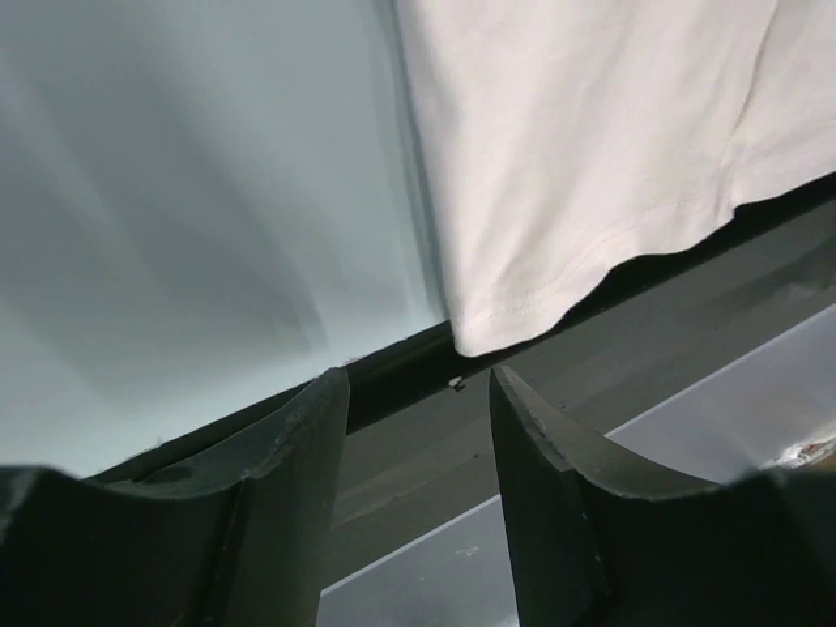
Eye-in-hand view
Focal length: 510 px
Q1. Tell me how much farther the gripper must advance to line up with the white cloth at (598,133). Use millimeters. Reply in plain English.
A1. In the gripper's forward direction, the gap from the tips to the white cloth at (598,133) measures 56 millimeters.

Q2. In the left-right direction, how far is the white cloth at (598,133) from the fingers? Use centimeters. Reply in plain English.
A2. The off-center distance of the white cloth at (598,133) from the gripper centerline is 5.6 centimeters to the right.

